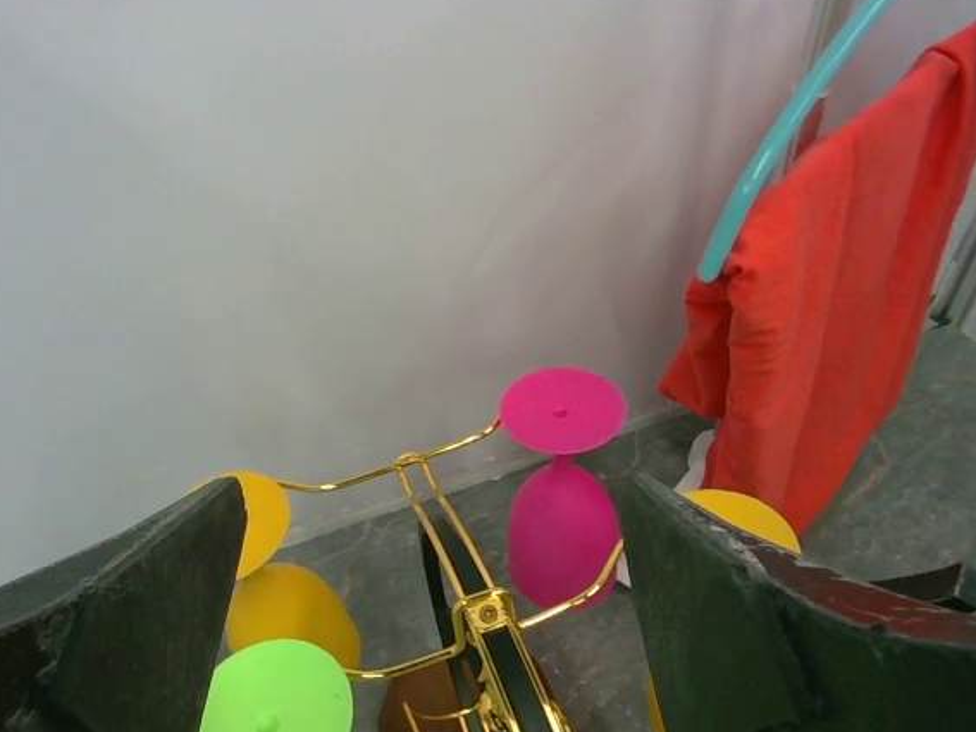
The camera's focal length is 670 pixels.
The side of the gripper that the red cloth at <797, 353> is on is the right.
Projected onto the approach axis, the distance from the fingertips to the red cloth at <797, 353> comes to 0.19 metres.
